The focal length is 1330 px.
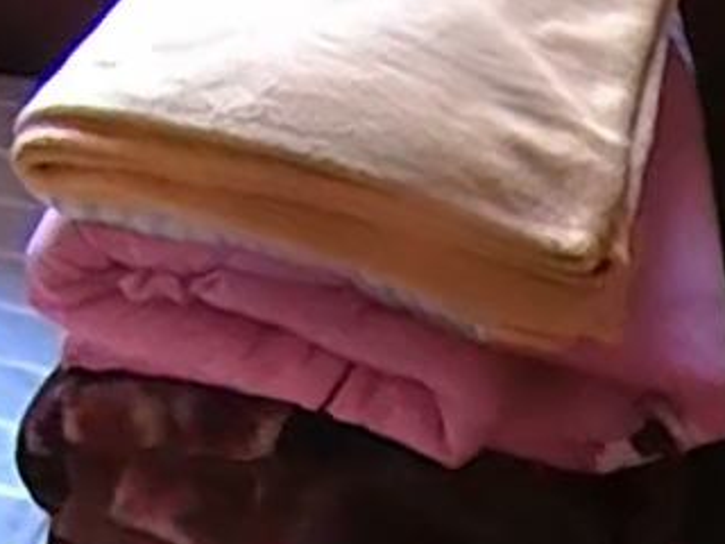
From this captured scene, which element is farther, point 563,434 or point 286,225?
point 563,434

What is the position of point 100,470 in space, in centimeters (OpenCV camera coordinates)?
(-19.1, 14.5, 99.4)

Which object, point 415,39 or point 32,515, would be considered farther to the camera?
point 32,515

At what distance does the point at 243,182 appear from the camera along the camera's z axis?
79.5 cm

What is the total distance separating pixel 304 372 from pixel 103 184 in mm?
178

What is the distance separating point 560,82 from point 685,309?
0.175 m

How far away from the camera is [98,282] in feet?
2.972

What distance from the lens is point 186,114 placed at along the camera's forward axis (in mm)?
800

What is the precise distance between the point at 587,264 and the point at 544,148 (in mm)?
77

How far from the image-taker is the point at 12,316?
4.461 feet

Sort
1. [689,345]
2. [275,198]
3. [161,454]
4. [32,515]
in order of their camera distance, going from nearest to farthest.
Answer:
[275,198] < [689,345] < [161,454] < [32,515]

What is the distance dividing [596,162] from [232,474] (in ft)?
1.213

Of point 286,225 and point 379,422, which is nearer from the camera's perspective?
point 286,225

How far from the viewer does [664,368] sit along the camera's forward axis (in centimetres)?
86.9

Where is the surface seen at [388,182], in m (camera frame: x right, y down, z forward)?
(0.015, -0.051, 0.766)

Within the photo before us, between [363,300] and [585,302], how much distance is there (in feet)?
0.464

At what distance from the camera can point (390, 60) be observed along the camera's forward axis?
837 millimetres

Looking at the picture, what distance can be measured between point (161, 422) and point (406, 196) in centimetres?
29.8

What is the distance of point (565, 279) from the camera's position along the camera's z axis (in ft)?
2.516

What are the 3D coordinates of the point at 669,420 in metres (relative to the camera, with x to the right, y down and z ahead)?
(0.210, 0.102, 0.905)

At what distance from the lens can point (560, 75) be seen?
0.845m

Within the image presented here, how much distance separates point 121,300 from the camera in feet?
2.991

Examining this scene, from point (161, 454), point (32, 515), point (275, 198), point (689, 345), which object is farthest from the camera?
point (32, 515)
